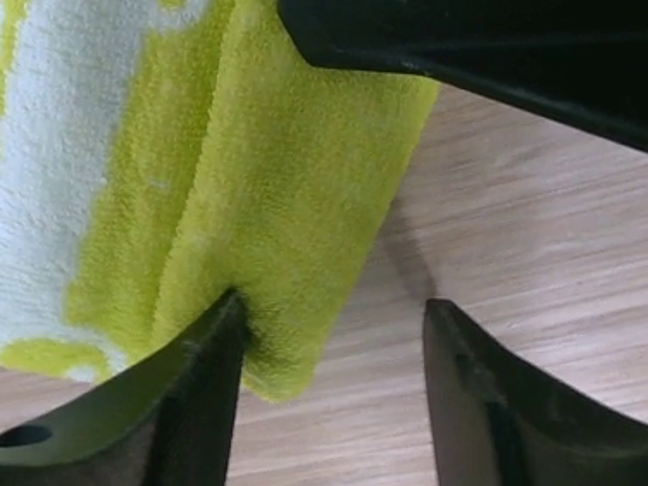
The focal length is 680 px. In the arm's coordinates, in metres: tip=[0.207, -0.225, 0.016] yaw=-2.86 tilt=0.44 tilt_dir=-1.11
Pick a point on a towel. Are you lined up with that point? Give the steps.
Towel: pixel (69, 131)
Going straight down, the gripper lands at: (337, 314)
Offset right in the picture ≈ -0.050 m
Offset up in the picture ≈ 0.043 m
Picture right, in the arm's axes = (cos(yaw), sin(yaw)) = (cos(-2.86), sin(-2.86)) = (-0.961, -0.278)
Picture up, in the arm's axes = (-sin(yaw), cos(yaw)) = (0.278, -0.961)
Move = offset right · picture right + offset up · picture up = -0.050 · (-0.961, -0.278) + 0.043 · (0.278, -0.961) = (0.060, -0.027) m
Target = tip + move = (0.207, -0.225) + (0.060, -0.027) = (0.267, -0.252) m
Length of the move = √(0.060² + (-0.027)²) = 0.066 m
Lined up (within 0.02 m)? 0.066 ≥ 0.02, so no
